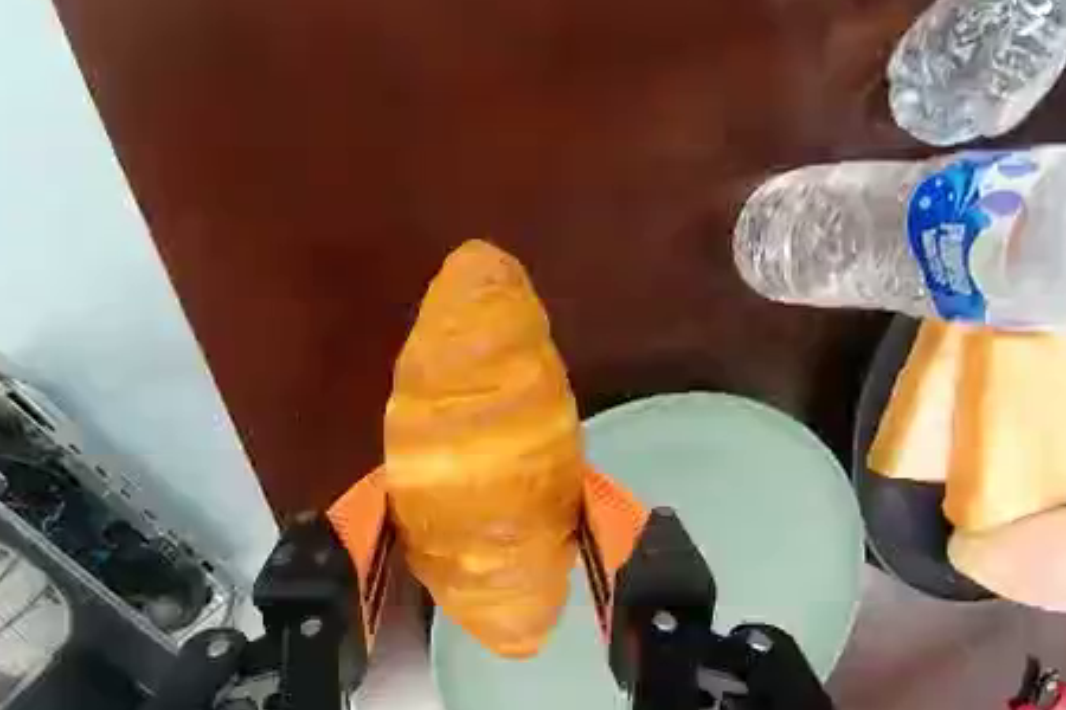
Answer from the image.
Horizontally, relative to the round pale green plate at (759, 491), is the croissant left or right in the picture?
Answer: Left
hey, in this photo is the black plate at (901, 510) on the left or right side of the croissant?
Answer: Right
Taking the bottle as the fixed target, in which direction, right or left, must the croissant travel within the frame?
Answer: Right
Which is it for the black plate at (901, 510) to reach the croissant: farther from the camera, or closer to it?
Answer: Closer
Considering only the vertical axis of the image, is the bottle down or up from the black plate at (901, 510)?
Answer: Up
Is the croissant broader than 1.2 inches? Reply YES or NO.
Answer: YES
